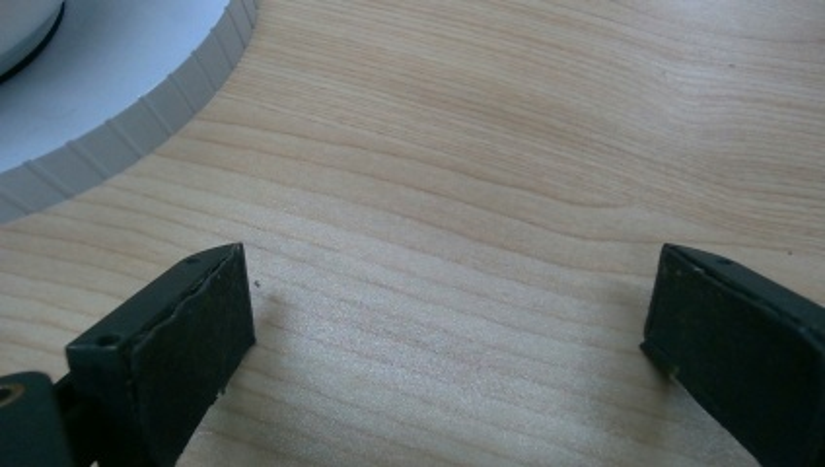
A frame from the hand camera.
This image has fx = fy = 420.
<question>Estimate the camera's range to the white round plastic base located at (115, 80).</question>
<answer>about 114 millimeters</answer>
